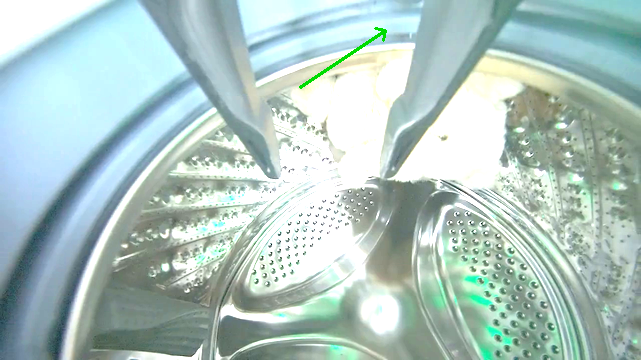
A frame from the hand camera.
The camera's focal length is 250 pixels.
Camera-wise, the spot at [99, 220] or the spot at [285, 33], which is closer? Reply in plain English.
Of the spot at [99, 220] and the spot at [285, 33], the one in front from the camera's view is the spot at [99, 220].
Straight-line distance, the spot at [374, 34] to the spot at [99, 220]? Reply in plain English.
The 3D distance between the spot at [374, 34] and the spot at [99, 220] comes to 22.6 cm.
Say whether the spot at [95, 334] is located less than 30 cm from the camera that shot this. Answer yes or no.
yes
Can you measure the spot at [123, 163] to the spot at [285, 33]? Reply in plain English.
A straight line from the spot at [123, 163] to the spot at [285, 33] would be 14.4 cm long.
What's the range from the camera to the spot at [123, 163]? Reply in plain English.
The photo places the spot at [123, 163] at a depth of 14.7 cm.
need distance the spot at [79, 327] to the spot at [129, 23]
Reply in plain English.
The real-world distance between the spot at [79, 327] and the spot at [129, 23] is approximately 17.2 cm.
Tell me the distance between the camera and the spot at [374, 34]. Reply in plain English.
The spot at [374, 34] sits 19.0 cm from the camera.
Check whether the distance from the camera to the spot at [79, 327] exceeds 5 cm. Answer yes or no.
yes
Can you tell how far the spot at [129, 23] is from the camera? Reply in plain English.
The depth of the spot at [129, 23] is 13.0 cm.
